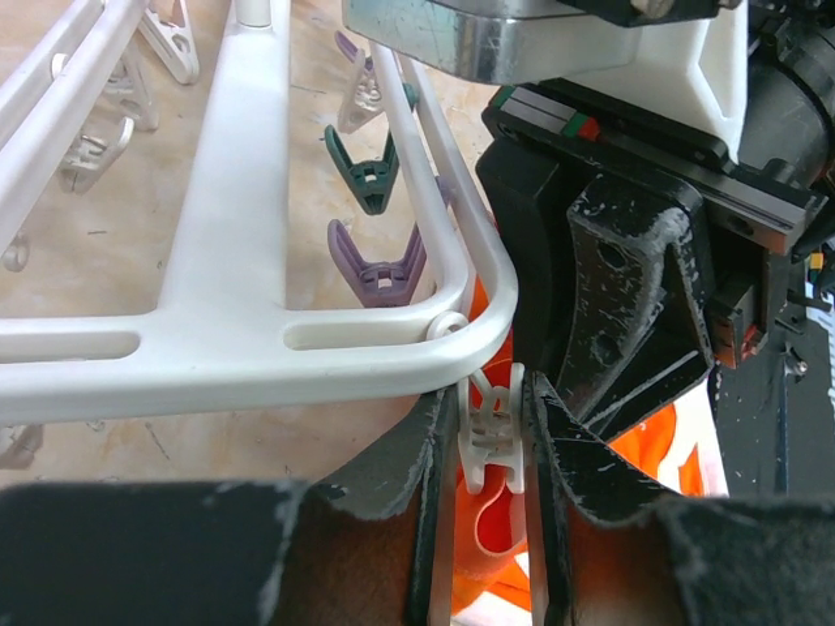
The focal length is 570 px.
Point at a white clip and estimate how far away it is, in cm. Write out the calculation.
Location: (170, 35)
Endpoints: (151, 48), (193, 38)
Size in the image = sqrt((193 - 151)**2 + (48 - 38)**2) = 43 px
Physical size ~ 2.3 cm
Depth = focal length * physical size / size in the image = 570 * 2.3 / 43 = 30.5 cm
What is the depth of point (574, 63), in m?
0.10
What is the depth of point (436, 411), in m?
0.11
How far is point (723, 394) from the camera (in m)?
0.40
